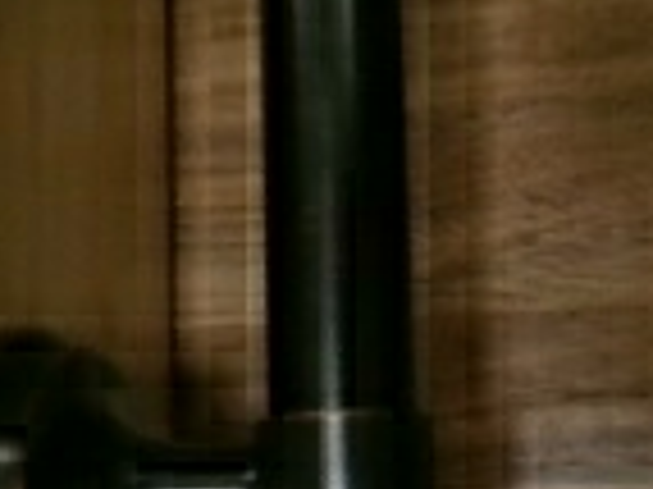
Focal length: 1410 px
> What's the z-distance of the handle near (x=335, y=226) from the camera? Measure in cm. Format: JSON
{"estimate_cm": 19.8}
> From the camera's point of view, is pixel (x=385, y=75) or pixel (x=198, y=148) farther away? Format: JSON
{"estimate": "pixel (x=198, y=148)"}
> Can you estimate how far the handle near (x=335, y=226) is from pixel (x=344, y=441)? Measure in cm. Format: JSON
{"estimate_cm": 3.0}
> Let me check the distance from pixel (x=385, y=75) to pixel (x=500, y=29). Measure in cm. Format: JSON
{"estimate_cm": 7.0}
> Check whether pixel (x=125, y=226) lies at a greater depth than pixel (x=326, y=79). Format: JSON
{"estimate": true}
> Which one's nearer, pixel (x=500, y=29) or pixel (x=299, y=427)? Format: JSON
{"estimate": "pixel (x=299, y=427)"}
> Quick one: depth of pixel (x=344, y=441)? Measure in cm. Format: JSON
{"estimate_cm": 18.9}
